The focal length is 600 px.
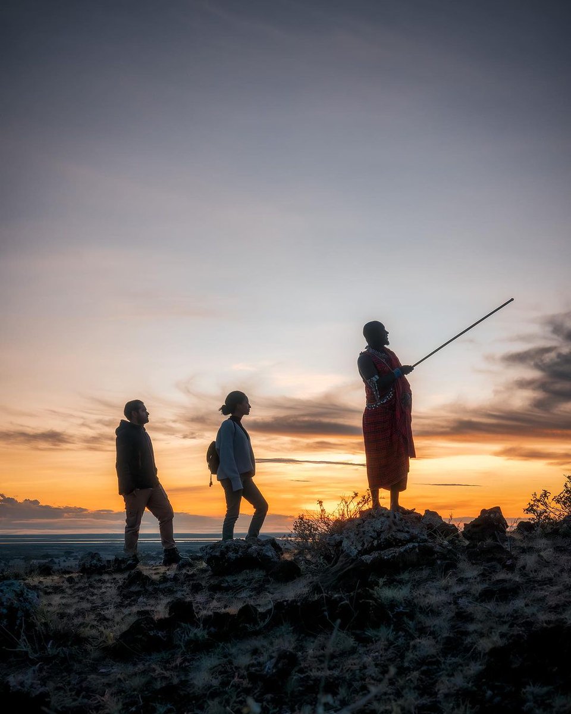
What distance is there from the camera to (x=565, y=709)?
323 cm

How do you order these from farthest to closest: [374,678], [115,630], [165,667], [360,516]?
[360,516], [115,630], [165,667], [374,678]

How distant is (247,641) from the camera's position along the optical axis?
4.82m

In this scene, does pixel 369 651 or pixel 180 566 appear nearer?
pixel 369 651

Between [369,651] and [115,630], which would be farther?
[115,630]

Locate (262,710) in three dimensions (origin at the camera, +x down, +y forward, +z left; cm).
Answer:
(216, 369, 14)

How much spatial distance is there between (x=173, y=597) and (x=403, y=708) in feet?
13.4

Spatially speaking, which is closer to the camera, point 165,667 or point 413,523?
point 165,667

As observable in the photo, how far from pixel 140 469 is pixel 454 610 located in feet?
22.0

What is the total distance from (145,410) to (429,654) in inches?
299

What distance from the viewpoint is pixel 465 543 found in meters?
7.57

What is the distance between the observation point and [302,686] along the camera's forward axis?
3.88m

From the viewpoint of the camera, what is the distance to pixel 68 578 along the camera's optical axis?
901 centimetres

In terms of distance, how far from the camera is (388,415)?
28.1 ft

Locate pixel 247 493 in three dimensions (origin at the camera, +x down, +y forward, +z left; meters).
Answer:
(2.39, 10.51, 0.66)

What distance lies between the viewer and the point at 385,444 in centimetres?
852

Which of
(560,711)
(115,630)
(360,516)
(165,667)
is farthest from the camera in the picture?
(360,516)

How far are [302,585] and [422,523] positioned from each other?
2324 millimetres

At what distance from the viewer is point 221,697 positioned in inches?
155

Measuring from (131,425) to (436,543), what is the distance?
19.2 ft

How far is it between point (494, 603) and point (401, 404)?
13.2 ft

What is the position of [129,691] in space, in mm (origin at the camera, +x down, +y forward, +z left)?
(2330, 4188, 1083)

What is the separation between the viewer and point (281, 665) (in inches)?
161
